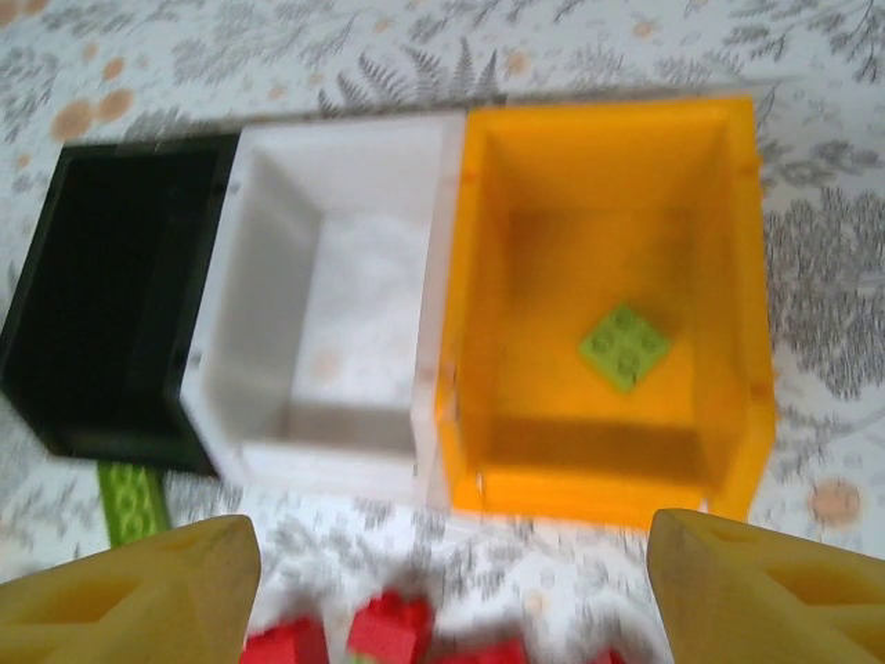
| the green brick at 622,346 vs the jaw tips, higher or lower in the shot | Higher. |
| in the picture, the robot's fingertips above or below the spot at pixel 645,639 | Above. |
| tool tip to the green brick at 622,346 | 185 mm. |
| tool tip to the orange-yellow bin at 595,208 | 245 mm. |
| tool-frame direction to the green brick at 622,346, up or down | Down. |
